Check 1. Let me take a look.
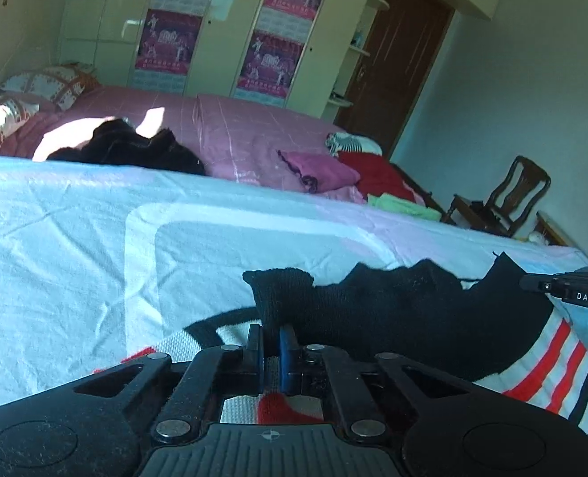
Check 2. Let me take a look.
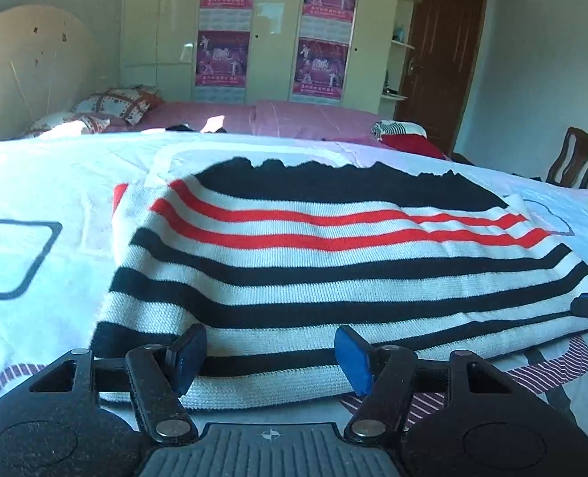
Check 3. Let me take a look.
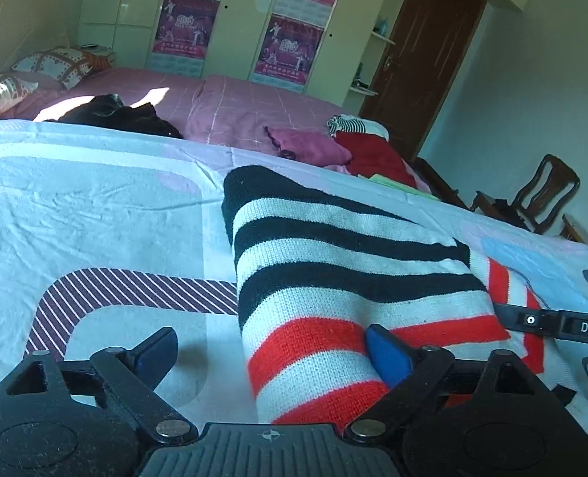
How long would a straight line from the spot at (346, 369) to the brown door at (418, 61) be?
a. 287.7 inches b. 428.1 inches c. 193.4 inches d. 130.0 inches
d
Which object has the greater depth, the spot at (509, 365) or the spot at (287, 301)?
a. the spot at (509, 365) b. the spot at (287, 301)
b
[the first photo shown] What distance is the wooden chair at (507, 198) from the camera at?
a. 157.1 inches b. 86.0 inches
b
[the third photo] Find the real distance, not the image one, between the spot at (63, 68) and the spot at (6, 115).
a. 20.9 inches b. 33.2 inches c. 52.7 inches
a
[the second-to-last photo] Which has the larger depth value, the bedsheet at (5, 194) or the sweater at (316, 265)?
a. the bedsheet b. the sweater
a
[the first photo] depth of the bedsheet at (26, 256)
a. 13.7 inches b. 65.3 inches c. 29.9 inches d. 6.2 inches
d
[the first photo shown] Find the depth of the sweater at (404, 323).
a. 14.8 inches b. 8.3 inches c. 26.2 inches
b
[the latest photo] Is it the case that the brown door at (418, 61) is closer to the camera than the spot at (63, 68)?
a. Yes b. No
b
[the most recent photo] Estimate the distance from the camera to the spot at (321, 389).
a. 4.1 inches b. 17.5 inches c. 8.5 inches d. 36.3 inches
a
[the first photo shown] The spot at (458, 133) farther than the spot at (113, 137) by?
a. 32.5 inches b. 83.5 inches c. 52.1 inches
b
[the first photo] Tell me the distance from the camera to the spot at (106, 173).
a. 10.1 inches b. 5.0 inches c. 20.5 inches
a
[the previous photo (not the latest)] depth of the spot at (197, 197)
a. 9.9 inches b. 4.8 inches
a
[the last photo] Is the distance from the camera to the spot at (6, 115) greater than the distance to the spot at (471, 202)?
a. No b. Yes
a
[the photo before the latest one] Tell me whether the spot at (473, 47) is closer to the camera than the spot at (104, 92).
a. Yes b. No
b
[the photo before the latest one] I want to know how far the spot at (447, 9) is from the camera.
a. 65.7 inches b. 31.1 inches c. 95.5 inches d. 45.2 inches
c
